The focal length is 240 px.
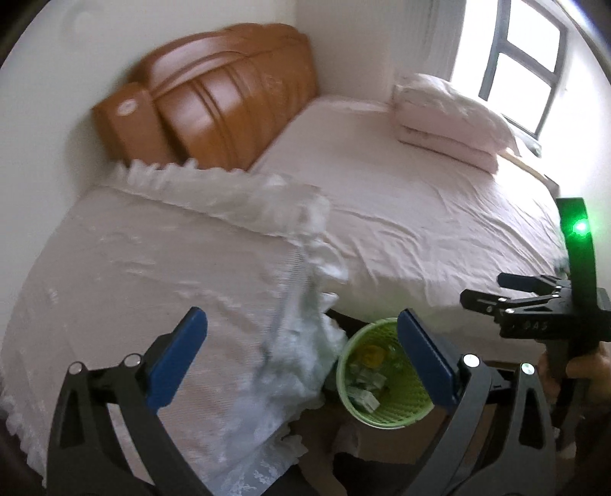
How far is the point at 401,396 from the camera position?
0.55m

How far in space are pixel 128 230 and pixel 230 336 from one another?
264mm

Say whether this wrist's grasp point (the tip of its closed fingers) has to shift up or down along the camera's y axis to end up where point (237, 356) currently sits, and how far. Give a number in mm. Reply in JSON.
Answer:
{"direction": "down", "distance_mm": 72}

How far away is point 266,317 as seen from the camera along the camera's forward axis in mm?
233

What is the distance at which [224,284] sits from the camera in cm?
25.6

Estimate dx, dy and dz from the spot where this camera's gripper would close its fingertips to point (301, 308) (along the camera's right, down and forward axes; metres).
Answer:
(0.000, 0.047, 0.185)

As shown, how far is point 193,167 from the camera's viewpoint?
0.38m

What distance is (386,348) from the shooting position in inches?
25.30

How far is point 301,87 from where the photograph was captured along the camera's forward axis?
1140 mm

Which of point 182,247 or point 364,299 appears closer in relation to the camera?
point 182,247

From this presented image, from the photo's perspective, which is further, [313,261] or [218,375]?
[313,261]

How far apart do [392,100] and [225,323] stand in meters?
1.53

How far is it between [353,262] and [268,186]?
0.39 m

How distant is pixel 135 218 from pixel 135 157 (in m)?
0.23

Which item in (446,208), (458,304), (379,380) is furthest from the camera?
(446,208)

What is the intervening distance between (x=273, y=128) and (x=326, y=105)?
1.808ft

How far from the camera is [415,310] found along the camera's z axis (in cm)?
57.7

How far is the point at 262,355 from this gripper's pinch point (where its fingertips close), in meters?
0.12

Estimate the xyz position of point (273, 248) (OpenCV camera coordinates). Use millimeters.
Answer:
(-33, 0, 282)

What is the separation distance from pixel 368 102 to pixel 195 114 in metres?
1.29

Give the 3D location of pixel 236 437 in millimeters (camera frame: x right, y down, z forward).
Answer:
(-70, 202, 184)

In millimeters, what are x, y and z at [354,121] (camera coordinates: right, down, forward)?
(295, -712, 1156)

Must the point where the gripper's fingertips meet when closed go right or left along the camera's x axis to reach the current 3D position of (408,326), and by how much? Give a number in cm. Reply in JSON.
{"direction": "right", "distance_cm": 5.0}

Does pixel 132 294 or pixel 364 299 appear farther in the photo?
pixel 364 299

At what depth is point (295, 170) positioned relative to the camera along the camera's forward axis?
2.878 ft

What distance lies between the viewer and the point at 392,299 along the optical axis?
23.33 inches

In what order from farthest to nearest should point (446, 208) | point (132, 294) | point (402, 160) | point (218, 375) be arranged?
point (402, 160) → point (446, 208) → point (132, 294) → point (218, 375)
